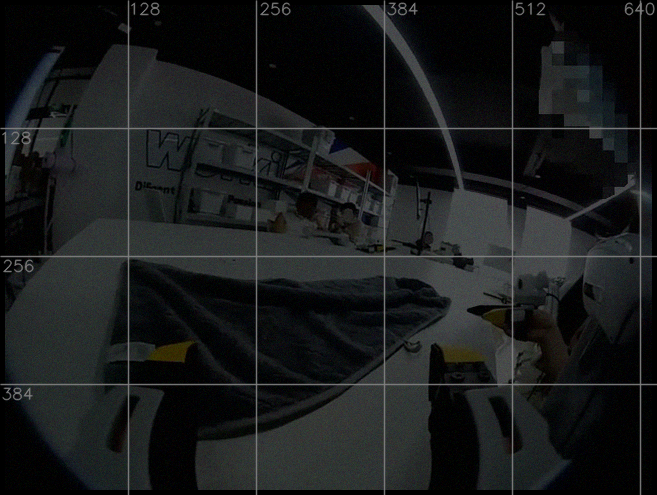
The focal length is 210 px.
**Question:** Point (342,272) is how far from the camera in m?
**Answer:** Approximately 0.65 meters.

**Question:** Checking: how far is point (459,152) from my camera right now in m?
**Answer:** Around 3.41 meters.

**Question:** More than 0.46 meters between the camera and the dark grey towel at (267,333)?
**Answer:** nope

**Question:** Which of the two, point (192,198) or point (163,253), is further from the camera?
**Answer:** Point (192,198) sits farther back.

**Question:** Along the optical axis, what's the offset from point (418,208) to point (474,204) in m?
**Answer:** I'd say 2.74 meters.

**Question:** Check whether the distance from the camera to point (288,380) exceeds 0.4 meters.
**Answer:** nope

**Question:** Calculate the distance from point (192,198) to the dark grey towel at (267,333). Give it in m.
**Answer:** Looks like 2.48 meters.

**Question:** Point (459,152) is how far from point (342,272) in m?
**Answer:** I get 4.43 meters.

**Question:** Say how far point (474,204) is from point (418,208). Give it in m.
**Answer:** Estimated: 4.37 meters.

